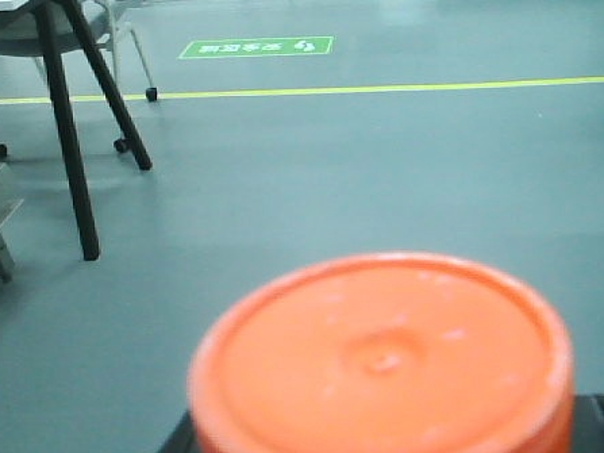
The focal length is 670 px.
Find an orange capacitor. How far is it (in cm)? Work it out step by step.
Location: (381, 404)
Edges: (196, 429), (570, 429)
Size in pixels = 570 - 196 = 374 px
Physical size ≈ 4.2 cm
Depth = focal length * physical size / size in pixels = 670 * 4.2 / 374 = 7.5 cm
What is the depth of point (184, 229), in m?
2.031
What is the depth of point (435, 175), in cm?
220.5
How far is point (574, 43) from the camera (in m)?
3.136
